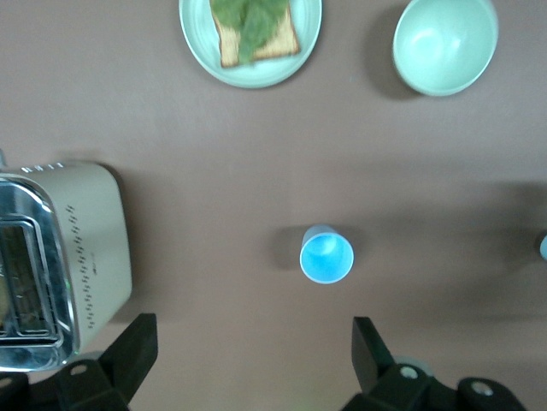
- the spot at [449, 338] observed depth: 59.9 centimetres.
- d_depth(the spot at [240, 390], the spot at [527, 223]): 8.2 centimetres.
- range to the small light-blue plastic tumbler at [326, 256]: 55.3 centimetres.
- dist the spot at [240, 390] to the spot at [449, 338]: 40.0 centimetres.
- depth at the spot at [338, 151]: 52.5 centimetres.
